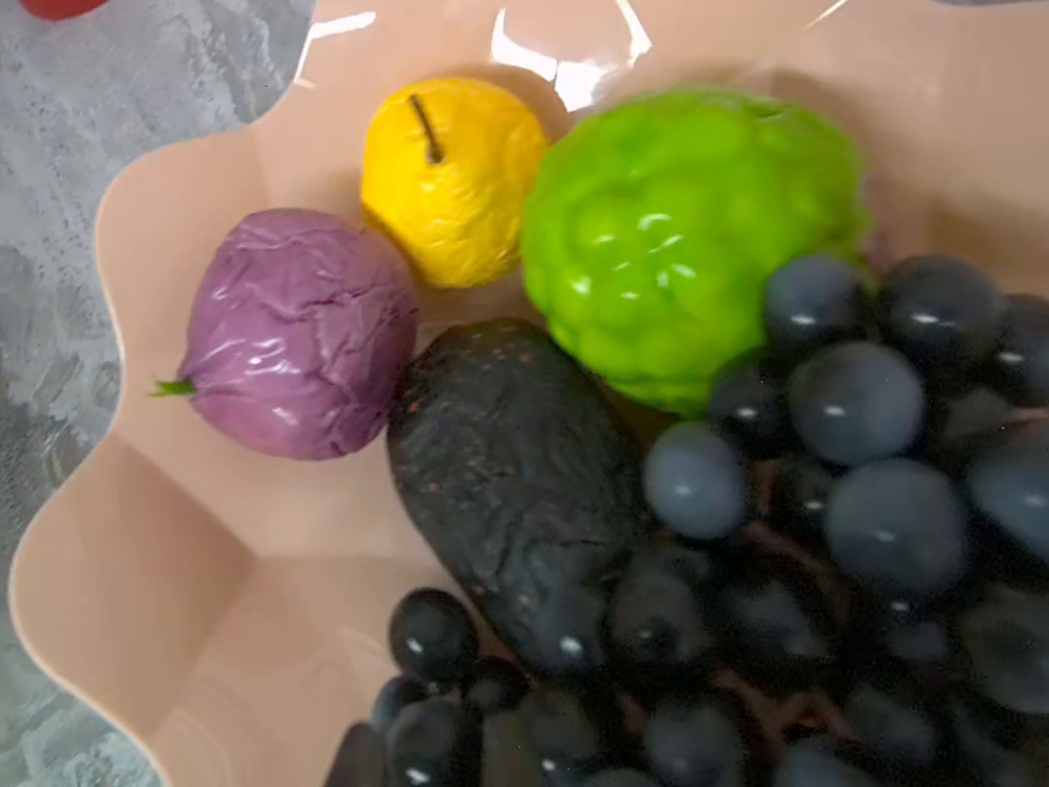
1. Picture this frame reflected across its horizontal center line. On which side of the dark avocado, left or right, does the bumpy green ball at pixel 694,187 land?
right
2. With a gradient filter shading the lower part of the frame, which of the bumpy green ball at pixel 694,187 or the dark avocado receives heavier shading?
the dark avocado
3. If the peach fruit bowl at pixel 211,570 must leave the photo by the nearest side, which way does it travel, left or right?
left
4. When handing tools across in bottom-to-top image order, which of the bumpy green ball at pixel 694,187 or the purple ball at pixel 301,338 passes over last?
the bumpy green ball
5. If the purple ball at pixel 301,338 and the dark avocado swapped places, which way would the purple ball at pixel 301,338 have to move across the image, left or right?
right
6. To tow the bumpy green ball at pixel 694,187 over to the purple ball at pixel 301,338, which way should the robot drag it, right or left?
left
